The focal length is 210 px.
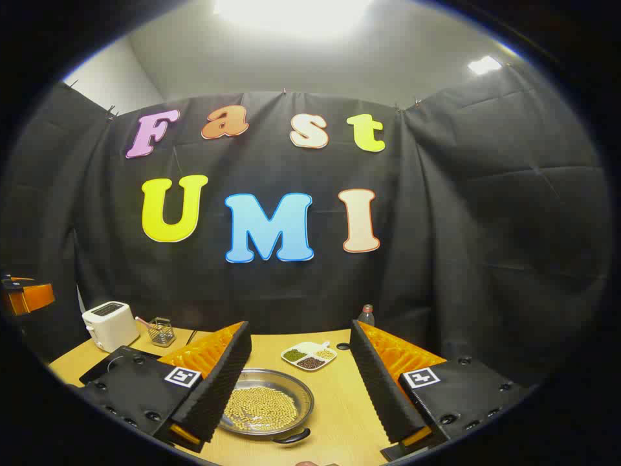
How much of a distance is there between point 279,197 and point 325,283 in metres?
0.44

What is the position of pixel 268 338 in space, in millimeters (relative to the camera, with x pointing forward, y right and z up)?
(729, -165, -481)

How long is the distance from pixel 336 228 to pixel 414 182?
1.593 ft

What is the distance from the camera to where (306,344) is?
0.66 metres

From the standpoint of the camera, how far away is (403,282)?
868 millimetres

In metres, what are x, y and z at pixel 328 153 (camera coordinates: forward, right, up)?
(0.883, 0.086, 0.409)

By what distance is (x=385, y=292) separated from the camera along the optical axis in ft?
2.86

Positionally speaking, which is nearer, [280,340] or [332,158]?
[280,340]

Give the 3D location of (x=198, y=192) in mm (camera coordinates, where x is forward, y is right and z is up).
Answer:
(756, -461, 193)

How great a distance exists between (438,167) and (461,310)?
0.72 metres

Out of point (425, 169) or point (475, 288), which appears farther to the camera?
point (425, 169)

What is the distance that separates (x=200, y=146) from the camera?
76.8 cm

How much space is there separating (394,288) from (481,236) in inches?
18.52

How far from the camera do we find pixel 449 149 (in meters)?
0.71

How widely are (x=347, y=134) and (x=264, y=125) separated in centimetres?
40.4

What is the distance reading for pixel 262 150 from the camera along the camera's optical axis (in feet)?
2.70

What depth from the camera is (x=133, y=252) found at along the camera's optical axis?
0.68 meters

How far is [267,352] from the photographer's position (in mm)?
616

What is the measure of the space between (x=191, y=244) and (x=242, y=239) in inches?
8.52

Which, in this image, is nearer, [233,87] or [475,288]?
[475,288]

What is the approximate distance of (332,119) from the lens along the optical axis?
0.91 meters
